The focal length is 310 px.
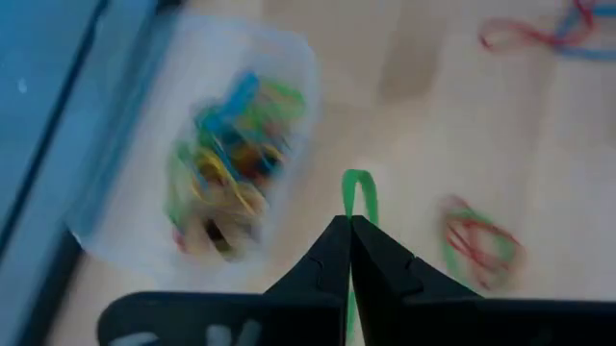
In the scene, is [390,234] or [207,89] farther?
[207,89]

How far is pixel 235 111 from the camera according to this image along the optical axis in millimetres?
279

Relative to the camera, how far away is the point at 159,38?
1.136 ft

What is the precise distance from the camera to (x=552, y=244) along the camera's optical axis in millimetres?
235

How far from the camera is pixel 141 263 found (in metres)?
0.297

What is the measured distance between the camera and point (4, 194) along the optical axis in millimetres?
339

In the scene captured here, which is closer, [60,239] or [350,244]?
[350,244]

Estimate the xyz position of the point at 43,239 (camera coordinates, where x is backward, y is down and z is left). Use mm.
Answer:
(-317, 65, 274)

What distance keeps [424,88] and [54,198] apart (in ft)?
1.279

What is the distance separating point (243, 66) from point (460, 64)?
0.678 feet

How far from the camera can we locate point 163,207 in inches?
11.96

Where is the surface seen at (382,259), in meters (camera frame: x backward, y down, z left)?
(-0.073, 0.019, -0.017)

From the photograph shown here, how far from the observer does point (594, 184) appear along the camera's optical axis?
0.779ft

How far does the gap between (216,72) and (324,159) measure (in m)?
0.150

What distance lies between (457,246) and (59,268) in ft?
1.237

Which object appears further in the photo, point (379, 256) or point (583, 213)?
point (583, 213)

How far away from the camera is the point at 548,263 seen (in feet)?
0.764

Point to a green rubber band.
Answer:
(358,196)
